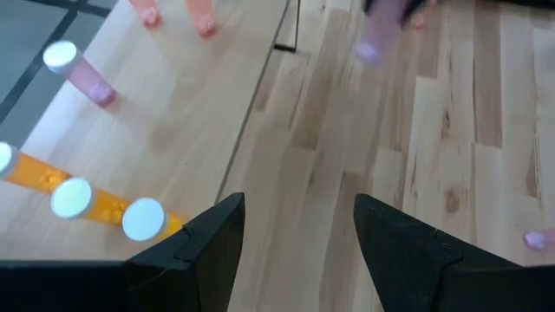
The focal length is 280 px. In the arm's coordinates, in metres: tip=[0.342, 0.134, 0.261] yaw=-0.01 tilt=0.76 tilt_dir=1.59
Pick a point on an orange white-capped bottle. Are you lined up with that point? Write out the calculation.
Orange white-capped bottle: pixel (23, 170)
Where the gripper would land, going straight down: (296, 259)
Offset right in the picture ≈ -0.203 m
Offset up in the picture ≈ 0.049 m
Picture right, in the arm's axes = (cos(yaw), sin(yaw)) = (cos(-0.01), sin(-0.01)) = (1.000, -0.010)
Picture up, in the arm's axes = (-sin(yaw), cos(yaw)) = (0.010, 1.000)
Move = offset right * picture right + offset up * picture up = -0.203 * (1.000, -0.010) + 0.049 * (0.010, 1.000) = (-0.203, 0.051) m
New position = tip + move = (0.342, 0.134) + (-0.203, 0.051) = (0.139, 0.185) m
Length of the move = sqrt((-0.203)^2 + 0.051^2) = 0.209 m
Lined up (within 0.02 m)? 0.209 >= 0.02, so no
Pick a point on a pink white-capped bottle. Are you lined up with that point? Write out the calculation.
Pink white-capped bottle: pixel (64, 60)
Where the gripper would land, going straight down: (296, 259)
Offset right in the picture ≈ -0.186 m
Offset up in the picture ≈ 0.138 m
Picture right, in the arm's axes = (cos(yaw), sin(yaw)) = (cos(-0.01), sin(-0.01)) = (1.000, -0.010)
Picture up, in the arm's axes = (-sin(yaw), cos(yaw)) = (0.010, 1.000)
Move = offset right * picture right + offset up * picture up = -0.186 * (1.000, -0.010) + 0.138 * (0.010, 1.000) = (-0.185, 0.140) m
New position = tip + move = (0.342, 0.134) + (-0.185, 0.140) = (0.157, 0.274) m
Length of the move = sqrt((-0.185)^2 + 0.140^2) = 0.232 m
Lined up (within 0.02 m)? 0.232 >= 0.02, so no
